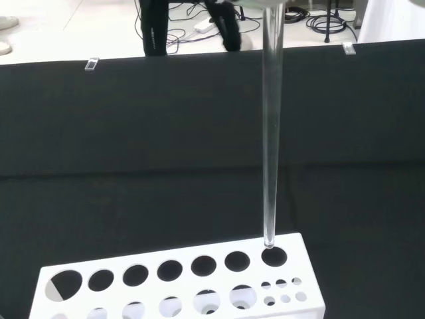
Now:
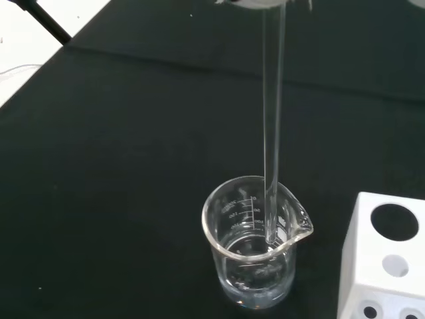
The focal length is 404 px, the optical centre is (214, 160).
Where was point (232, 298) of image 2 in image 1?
out of view
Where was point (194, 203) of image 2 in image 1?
out of view
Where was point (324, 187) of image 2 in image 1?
hidden
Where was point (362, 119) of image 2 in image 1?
[97, 196]
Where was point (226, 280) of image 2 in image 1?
out of view
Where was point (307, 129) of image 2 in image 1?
[48, 215]
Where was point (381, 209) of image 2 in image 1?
[57, 277]
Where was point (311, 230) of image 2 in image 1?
out of view
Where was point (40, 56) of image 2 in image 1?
out of view
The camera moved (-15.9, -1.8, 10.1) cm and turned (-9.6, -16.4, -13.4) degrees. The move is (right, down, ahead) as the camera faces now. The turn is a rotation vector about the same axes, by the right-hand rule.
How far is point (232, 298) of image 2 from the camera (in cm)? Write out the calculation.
In image 1: out of view, so can't triangulate
Depth by eye ≈ 32.9 cm
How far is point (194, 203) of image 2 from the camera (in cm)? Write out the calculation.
In image 1: out of view, so can't triangulate
Depth by eye ≈ 40.4 cm
